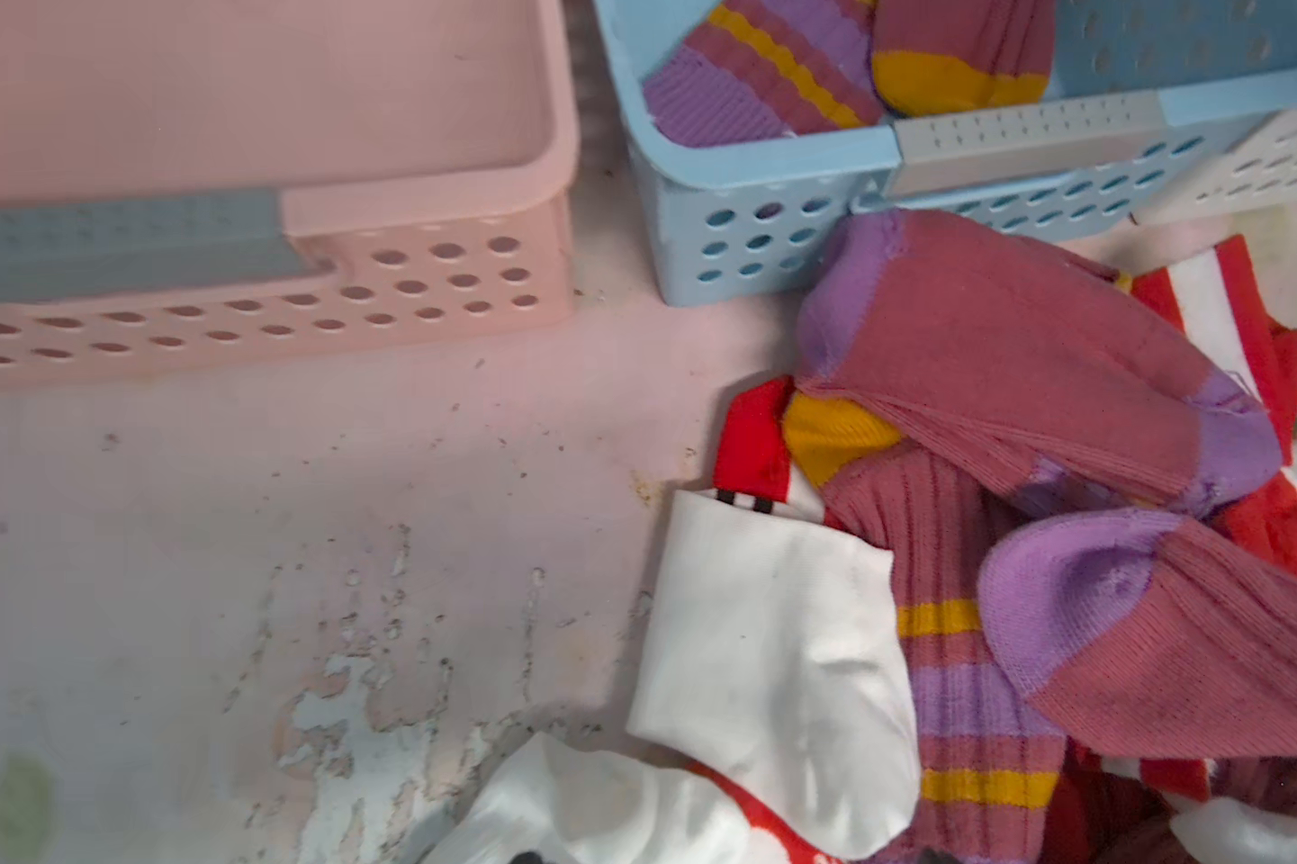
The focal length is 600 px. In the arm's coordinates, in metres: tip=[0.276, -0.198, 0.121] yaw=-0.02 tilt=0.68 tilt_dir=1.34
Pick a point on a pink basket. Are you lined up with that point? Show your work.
Pink basket: pixel (346, 74)
Going straight down, the gripper lands at: (688, 754)
Error right in the picture ≈ -0.127 m
Error up in the picture ≈ 0.222 m
Picture right, in the arm's axes = (cos(yaw), sin(yaw)) = (cos(-0.02), sin(-0.02)) = (1.000, -0.020)
Picture up, in the arm's axes = (-sin(yaw), cos(yaw)) = (0.020, 1.000)
Move = error right × picture right + error up × picture up = -0.127 × (1.000, -0.020) + 0.222 × (0.020, 1.000) = (-0.123, 0.225) m
Target = tip + move = (0.276, -0.198) + (-0.123, 0.225) = (0.153, 0.027) m
Length of the move = √((-0.123)² + 0.225²) = 0.256 m
Lined up (within 0.02 m)? 0.256 ≥ 0.02, so no
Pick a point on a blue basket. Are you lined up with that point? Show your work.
Blue basket: pixel (1192, 29)
Going straight down, the gripper lands at: (688, 754)
Error right in the picture ≈ 0.168 m
Error up in the picture ≈ 0.227 m
Picture right, in the arm's axes = (cos(yaw), sin(yaw)) = (cos(-0.02), sin(-0.02)) = (1.000, -0.020)
Picture up, in the arm's axes = (-sin(yaw), cos(yaw)) = (0.020, 1.000)
Move = error right × picture right + error up × picture up = 0.168 × (1.000, -0.020) + 0.227 × (0.020, 1.000) = (0.173, 0.224) m
Target = tip + move = (0.276, -0.198) + (0.173, 0.224) = (0.449, 0.026) m
Length of the move = √(0.173² + 0.224²) = 0.283 m
Lined up (within 0.02 m)? 0.283 ≥ 0.02, so no
